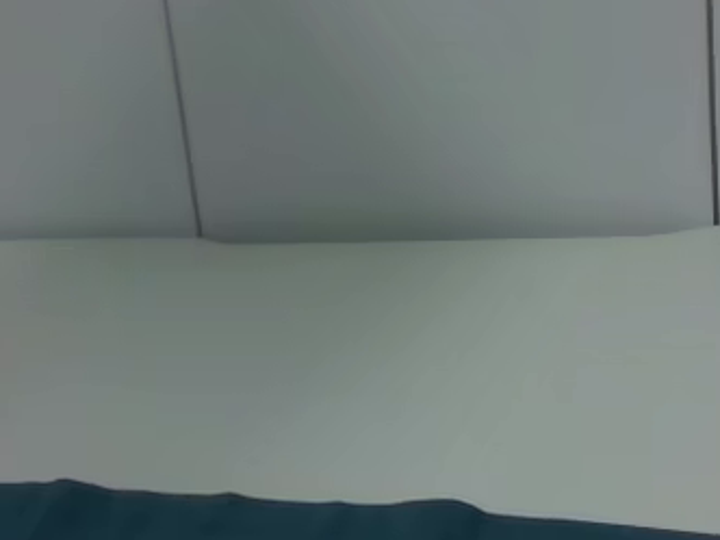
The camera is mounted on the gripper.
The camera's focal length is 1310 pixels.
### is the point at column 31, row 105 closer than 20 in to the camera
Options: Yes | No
No

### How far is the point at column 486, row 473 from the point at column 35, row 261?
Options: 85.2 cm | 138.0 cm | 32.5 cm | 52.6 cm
52.6 cm

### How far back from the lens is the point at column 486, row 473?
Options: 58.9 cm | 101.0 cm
58.9 cm

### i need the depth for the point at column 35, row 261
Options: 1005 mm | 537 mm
1005 mm

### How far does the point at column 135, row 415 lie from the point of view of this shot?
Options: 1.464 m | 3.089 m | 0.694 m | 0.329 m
0.694 m

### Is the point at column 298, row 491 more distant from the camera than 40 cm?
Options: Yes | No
Yes

